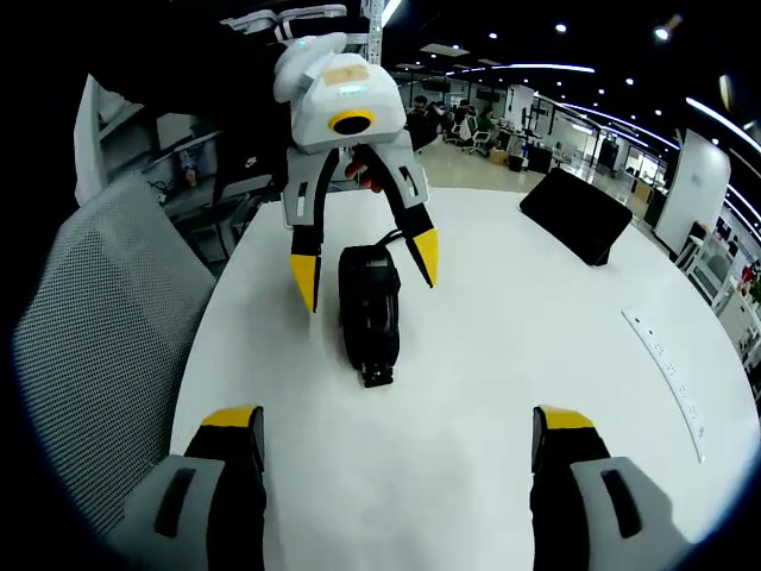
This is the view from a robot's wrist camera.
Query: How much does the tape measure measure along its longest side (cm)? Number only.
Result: 11
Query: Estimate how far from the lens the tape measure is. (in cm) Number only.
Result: 18
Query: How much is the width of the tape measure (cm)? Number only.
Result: 4
